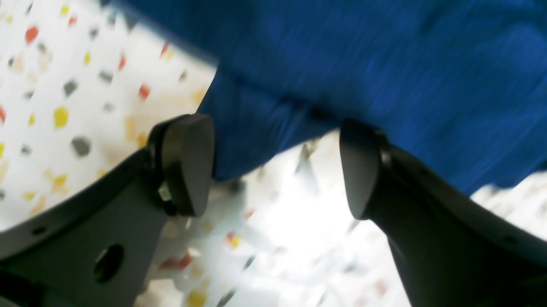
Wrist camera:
How far is pixel x=393, y=291 from where the picture was taken? Roughly is fine.
Roughly 0.18 meters.
For this image, determine the depth of pixel x=331, y=289. Roughly is fine.
Approximately 0.18 meters.
I'd like the distance from the camera to pixel x=292, y=183. Roughly is fine.
The camera is 0.17 meters from pixel x=292, y=183.
